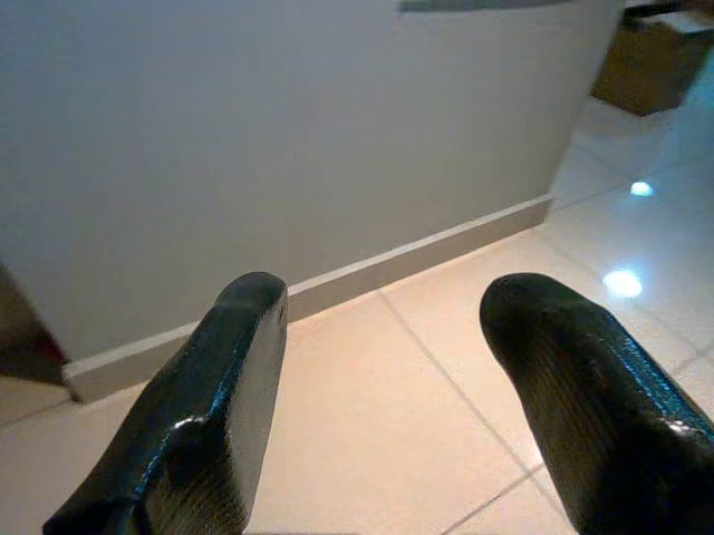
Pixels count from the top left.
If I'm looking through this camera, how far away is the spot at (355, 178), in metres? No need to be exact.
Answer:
0.85 metres.
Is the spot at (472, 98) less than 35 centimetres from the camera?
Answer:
No.
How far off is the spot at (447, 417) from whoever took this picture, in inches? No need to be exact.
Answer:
34 inches.
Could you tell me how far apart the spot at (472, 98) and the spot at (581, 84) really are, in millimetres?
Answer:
330 millimetres.
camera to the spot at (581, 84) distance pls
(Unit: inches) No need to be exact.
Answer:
40 inches.
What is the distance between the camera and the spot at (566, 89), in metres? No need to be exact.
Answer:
0.99 metres.
